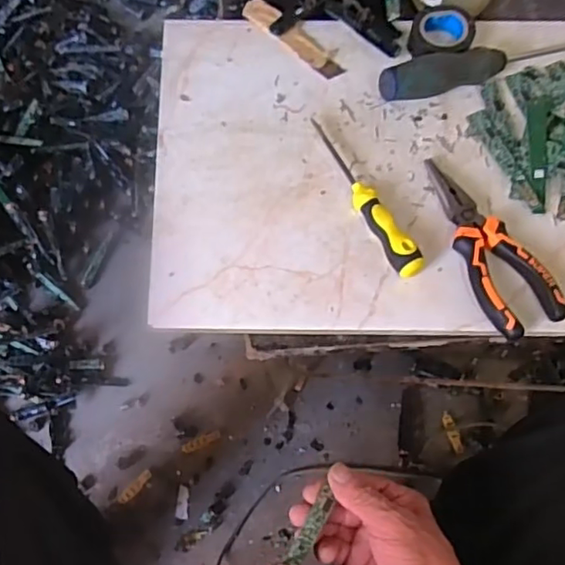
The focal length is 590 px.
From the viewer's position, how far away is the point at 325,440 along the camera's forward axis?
2.760ft

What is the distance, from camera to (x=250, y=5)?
22.38 inches

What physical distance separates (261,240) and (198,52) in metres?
0.185

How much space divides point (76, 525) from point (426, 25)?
49.4 centimetres

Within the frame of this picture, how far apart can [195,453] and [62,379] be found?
8.73 inches

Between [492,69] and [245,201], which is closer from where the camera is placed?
[245,201]

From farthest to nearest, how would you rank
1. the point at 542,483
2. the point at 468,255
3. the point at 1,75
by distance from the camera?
the point at 1,75 → the point at 468,255 → the point at 542,483

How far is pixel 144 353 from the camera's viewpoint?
2.860 feet

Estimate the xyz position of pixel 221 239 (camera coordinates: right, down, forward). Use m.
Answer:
(-0.049, -0.029, 0.467)

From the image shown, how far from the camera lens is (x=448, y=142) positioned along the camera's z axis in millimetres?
530

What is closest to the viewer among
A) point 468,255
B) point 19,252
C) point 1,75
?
point 468,255

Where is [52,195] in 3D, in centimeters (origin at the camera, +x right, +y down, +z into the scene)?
(-35.1, -12.6, 90.5)

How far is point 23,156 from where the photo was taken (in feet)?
2.942

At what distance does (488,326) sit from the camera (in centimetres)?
45.8

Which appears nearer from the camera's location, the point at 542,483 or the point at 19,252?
the point at 542,483

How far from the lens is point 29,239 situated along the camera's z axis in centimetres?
87.6

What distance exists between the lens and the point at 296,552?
37.6cm

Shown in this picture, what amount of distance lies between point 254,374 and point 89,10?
27.63 inches

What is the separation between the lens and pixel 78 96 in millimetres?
1014

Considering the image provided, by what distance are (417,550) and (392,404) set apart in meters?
0.518

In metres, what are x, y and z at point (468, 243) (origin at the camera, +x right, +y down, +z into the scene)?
(0.136, -0.024, 0.473)

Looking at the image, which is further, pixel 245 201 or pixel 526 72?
pixel 526 72

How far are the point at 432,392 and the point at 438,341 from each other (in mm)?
447
